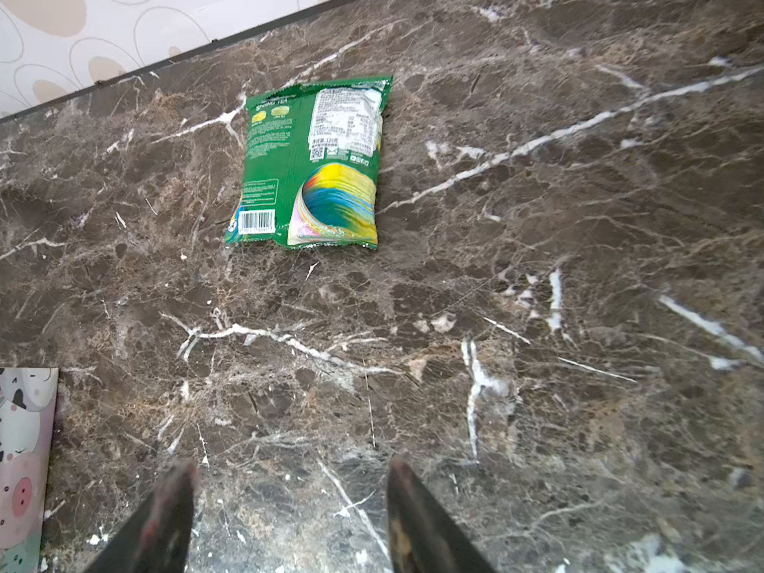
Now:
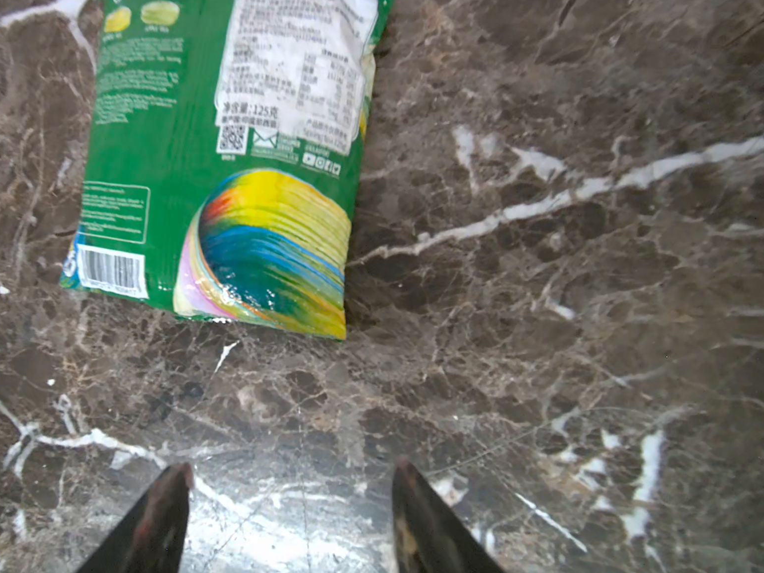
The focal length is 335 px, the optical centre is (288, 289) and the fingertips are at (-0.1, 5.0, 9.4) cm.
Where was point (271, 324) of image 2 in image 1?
[338, 234]
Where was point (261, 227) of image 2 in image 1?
[332, 188]
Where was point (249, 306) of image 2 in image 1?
[327, 225]
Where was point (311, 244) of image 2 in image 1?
[356, 193]
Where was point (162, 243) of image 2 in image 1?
[283, 202]
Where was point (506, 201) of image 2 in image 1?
[457, 170]
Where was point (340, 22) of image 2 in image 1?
[364, 103]
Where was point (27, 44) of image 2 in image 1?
[203, 137]
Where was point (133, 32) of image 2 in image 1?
[268, 119]
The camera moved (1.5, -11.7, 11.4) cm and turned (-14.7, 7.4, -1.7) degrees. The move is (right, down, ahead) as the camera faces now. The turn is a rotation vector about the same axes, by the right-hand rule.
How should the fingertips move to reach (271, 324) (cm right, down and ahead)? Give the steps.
In image 1: (338, 234)
Lens distortion: small
Corrected for the turn = (338, 234) rotated by (14.7, -7.4, 1.7) degrees = (299, 142)
Parallax in y = 142 - 324 = -182 px
Pixels from centre = 142 - 289 = -147 px
Depth = (focal length * move down - pixels from centre * move ahead) / parallax = (335 * (-11.7) - (-147) * 11.4) / (-182) = (-3919.5 - (-1675.8)) / (-182) = -2243.7 / (-182) = 12.3 cm
Right of the camera = (x - centre x) * depth / focal length = (271 - 288) * 12.3 / 335 = -0.6 cm
Down from the camera = (y - centre y) * depth / focal length = (324 - 289) * 12.3 / 335 = 1.3 cm
Offset = (right, down, depth) - fingertips = (-0.6, 1.3, 12.3) - (-0.1, 5.0, 9.4) = (-0.5, -3.7, 2.9) cm
Would closing now pinch that exact spot? no
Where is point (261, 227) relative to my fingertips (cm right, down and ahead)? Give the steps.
In image 1: (332, 188)
Lens distortion: small, but non-square pixels can throw off triangulation
Estimated depth ~ 12.5 cm
Right of the camera = (x - centre x) * depth / focal length = (261 - 288) * 12.5 / 335 = -1.0 cm
Down from the camera = (y - centre y) * depth / focal length = (227 - 289) * 12.5 / 335 = -2.3 cm
Offset = (right, down, depth) - fingertips = (-1.0, -2.3, 12.5) - (-0.1, 5.0, 9.4) = (-0.9, -7.3, 3.1) cm
Would closing now pinch that exact spot? no
